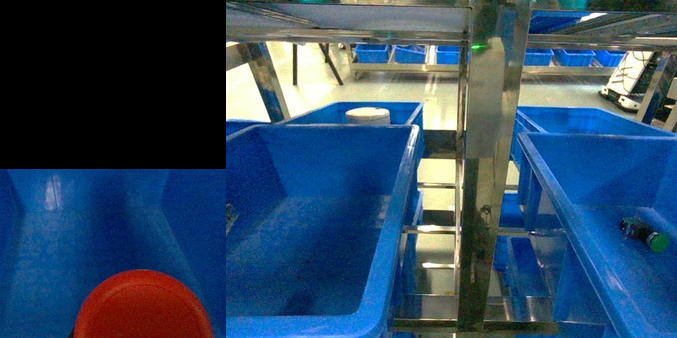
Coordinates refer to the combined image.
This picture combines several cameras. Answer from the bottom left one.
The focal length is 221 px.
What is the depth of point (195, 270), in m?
0.36
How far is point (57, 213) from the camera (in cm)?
46.9
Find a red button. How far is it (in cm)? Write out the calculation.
Pixel: (144, 331)
Endpoints: (74, 329), (212, 329)
Size in the image = 212 - 74 = 138 px
Actual size ~ 4.1 cm
Depth = focal length * actual size / size in the image = 221 * 4.1 / 138 = 6.6 cm
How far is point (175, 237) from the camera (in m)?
0.42
